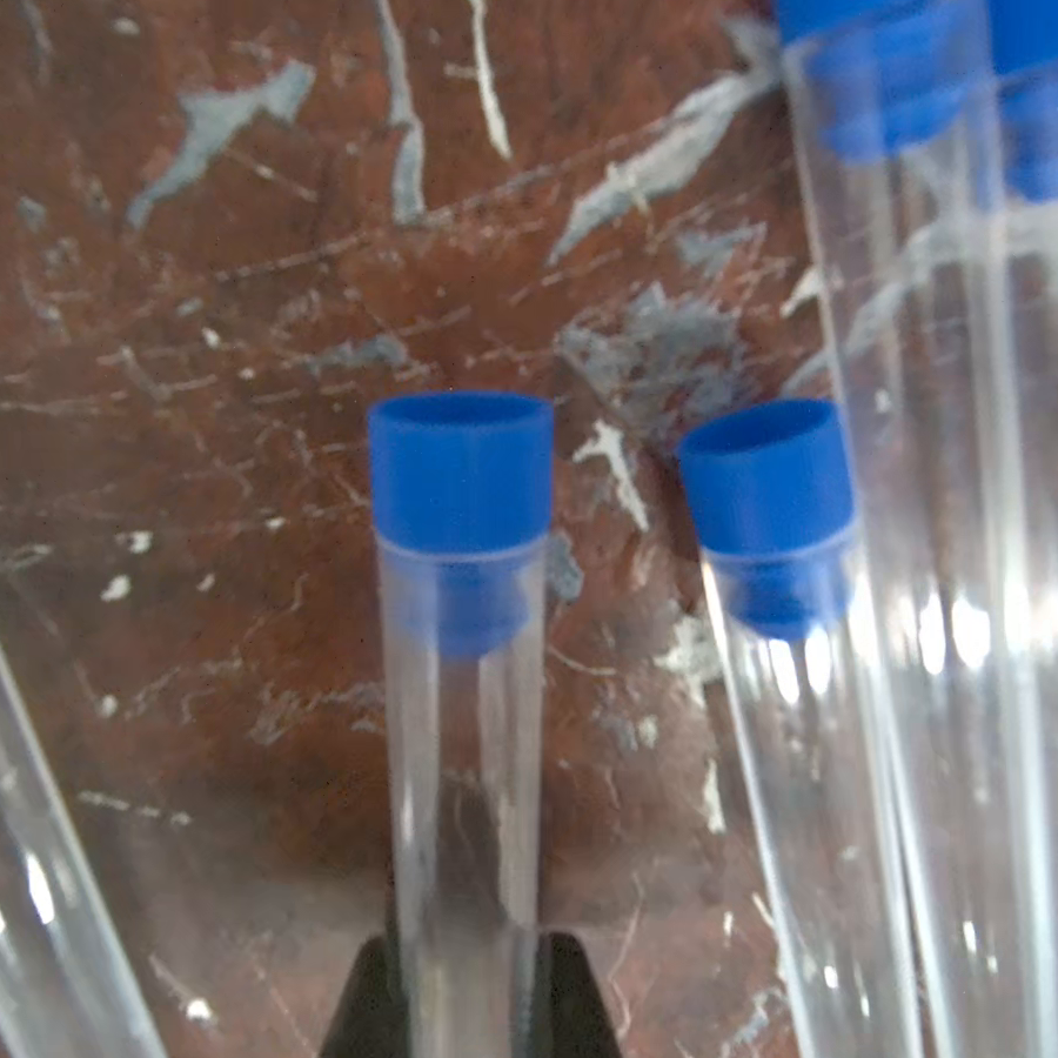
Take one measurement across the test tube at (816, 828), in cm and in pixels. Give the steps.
Actual size ~ 1.6 cm
Edges: (759, 839), (895, 813)
Apparent size = sqrt((895 - 759)**2 + (839 - 813)**2) = 138 px
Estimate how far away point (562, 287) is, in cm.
8.0
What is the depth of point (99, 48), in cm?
7.3
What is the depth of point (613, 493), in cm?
8.6
